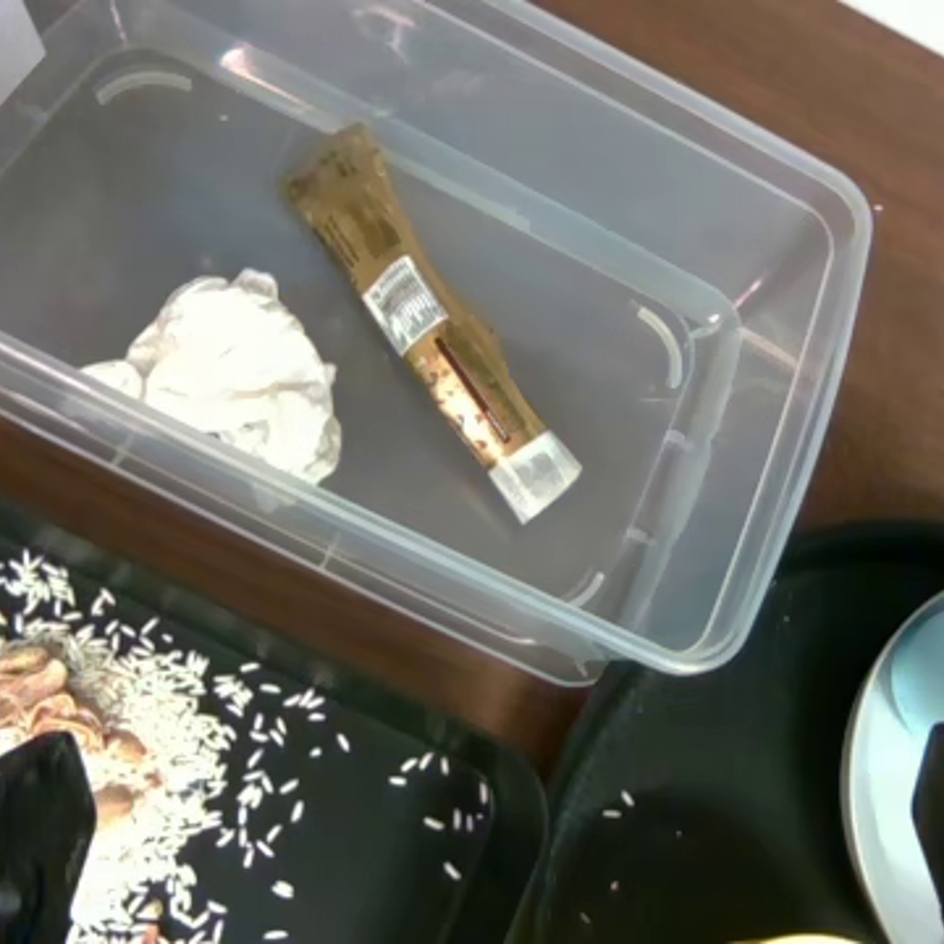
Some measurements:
Give the along-axis distance from the fingertip plane to the black rectangular tray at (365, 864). In mm, please.
Answer:
The forward offset of the black rectangular tray from the gripper's fingertips along the gripper's pointing direction is 133 millimetres.
Based on the hand-eye camera, up or down to aim at the black rectangular tray?
Answer:
In image space, the end effector points at the black rectangular tray after moving down.
What left-right shift would put the TCP in line with the black rectangular tray (mm)?
Answer:
The lateral move that lines the hand up with the black rectangular tray is 49 millimetres left.
